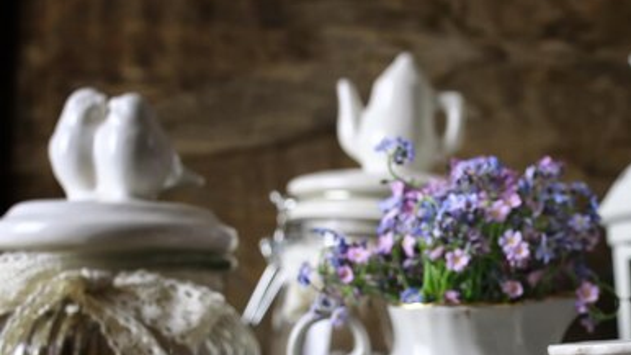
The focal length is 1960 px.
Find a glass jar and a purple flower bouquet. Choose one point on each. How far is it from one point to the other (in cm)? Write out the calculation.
Glass jar: at (326, 341), depth ≈ 90.4 cm
Purple flower bouquet: at (469, 241), depth ≈ 74.2 cm
Gap in the image plane ≈ 8.0 cm
Depth gap = 90.4 - 74.2 = 16.2 cm
Distance = sqrt(gap in the image plane^2 + depth gap^2) = sqrt(8.0^2 + 16.2^2) = 18.1 cm
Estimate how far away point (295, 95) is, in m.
1.040
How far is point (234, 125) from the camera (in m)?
1.042
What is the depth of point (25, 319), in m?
0.796
